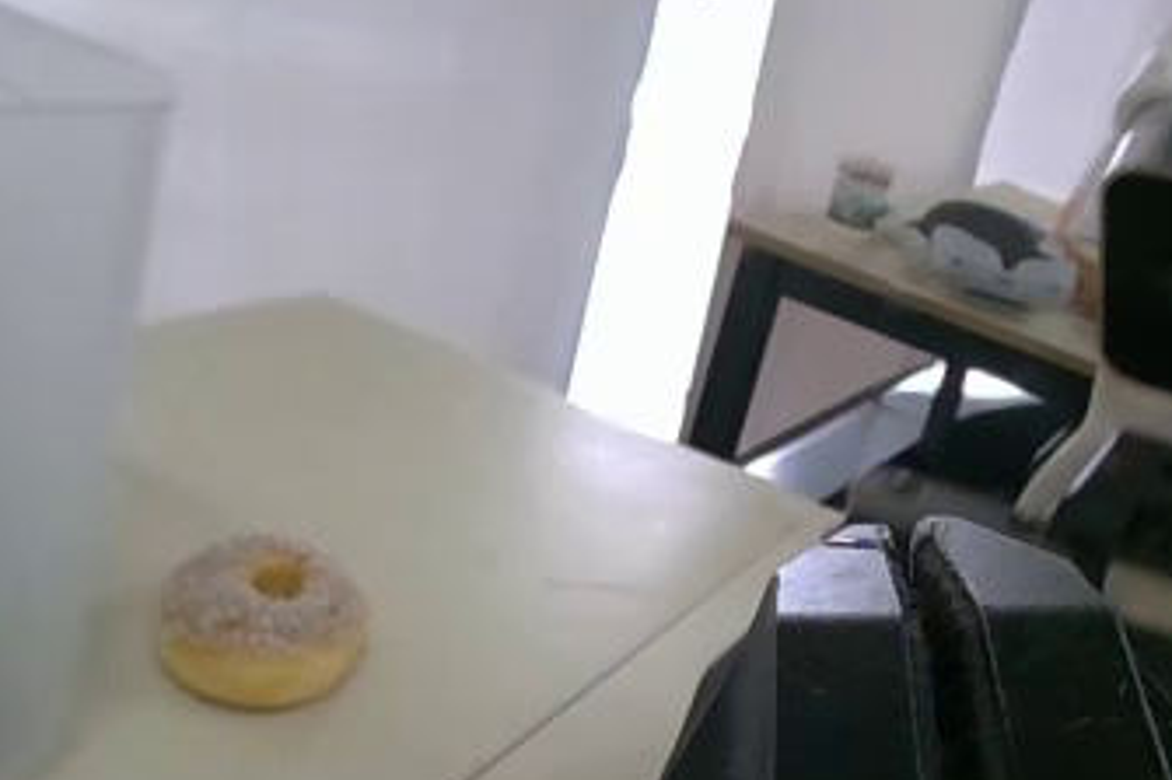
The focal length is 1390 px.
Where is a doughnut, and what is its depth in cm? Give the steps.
Position in the image: (260, 624)
Opposite edges: (159, 622), (369, 622)
Span in the image = 369 − 159 = 210 px
Physical span ≈ 7.4 cm
Distance = focal length × physical span / span in the image = 1390 × 7.4 / 210 = 49.0 cm
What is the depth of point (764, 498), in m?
0.805
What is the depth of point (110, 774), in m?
0.445
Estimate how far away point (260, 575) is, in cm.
52.2
